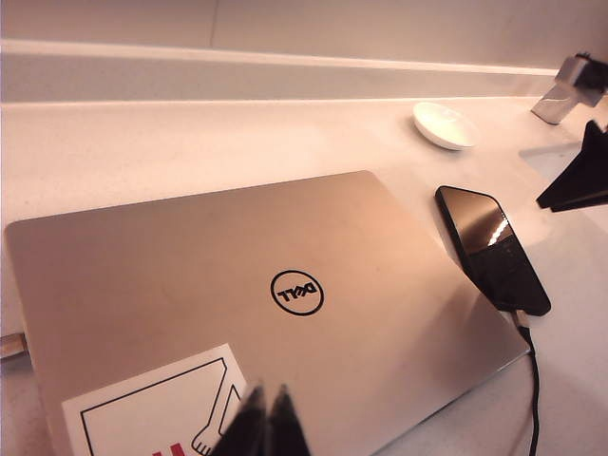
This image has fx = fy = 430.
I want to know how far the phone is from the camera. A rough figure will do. The phone sits about 44 cm away.
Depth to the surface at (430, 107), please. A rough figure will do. 64 cm from the camera.
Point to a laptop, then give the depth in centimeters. (286, 286), 31 cm
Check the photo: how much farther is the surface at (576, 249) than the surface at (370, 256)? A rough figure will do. Approximately 15 cm.
